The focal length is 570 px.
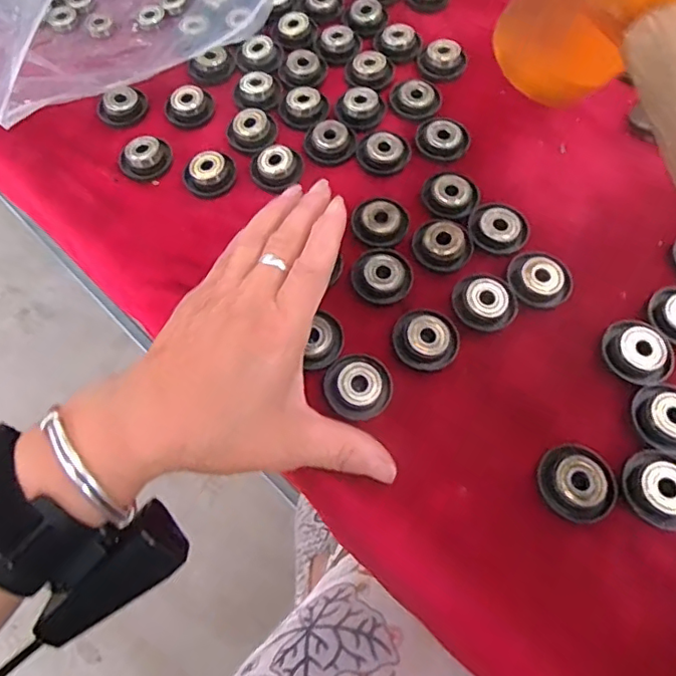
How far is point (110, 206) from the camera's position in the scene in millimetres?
345

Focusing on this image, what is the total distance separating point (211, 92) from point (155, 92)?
3.8 centimetres

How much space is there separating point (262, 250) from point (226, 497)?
2.575 feet

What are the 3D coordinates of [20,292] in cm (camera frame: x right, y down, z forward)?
(-63.5, -9.3, 109.9)

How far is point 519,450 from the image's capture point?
28.6 cm

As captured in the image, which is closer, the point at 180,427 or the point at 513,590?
the point at 180,427

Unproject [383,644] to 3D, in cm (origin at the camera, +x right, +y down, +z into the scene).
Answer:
(2.6, 18.6, 38.2)

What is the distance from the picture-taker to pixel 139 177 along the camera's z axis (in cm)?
34.4

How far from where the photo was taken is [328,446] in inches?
10.48

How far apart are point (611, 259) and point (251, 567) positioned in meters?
0.833

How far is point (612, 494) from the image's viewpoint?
275 millimetres

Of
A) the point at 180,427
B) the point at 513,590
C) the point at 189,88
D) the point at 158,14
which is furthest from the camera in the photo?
the point at 158,14

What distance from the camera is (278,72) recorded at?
0.377m

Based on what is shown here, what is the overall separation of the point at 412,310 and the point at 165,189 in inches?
6.62

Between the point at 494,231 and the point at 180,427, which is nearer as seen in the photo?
the point at 180,427

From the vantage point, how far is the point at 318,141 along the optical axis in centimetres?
34.2

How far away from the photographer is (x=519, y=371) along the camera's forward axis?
30.0 centimetres

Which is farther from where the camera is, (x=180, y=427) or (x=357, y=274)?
(x=357, y=274)

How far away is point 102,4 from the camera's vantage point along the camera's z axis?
15.93 inches

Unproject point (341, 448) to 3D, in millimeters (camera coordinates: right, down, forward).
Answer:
(0, 48, 267)

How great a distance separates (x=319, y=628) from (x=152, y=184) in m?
0.307

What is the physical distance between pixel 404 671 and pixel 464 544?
0.149 meters

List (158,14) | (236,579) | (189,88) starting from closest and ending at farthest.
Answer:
(189,88) < (158,14) < (236,579)
